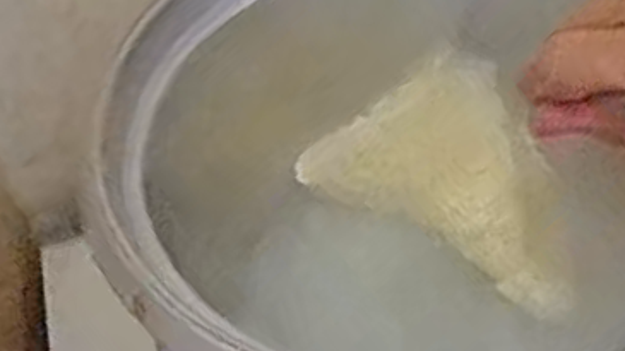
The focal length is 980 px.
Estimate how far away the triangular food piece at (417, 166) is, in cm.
46.7
